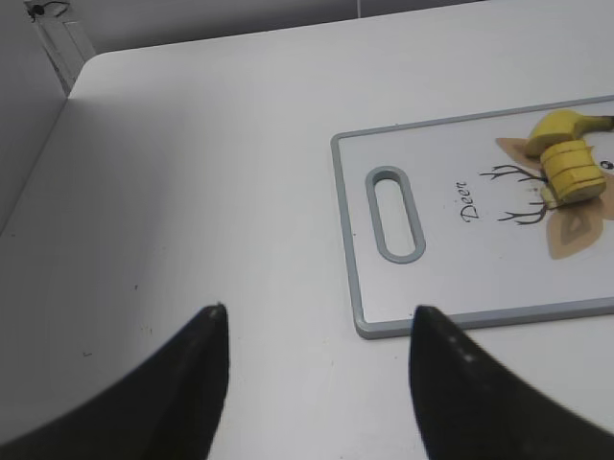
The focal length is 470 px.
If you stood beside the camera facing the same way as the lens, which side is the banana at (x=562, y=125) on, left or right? Right.
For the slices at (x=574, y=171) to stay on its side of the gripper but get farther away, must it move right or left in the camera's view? Right.
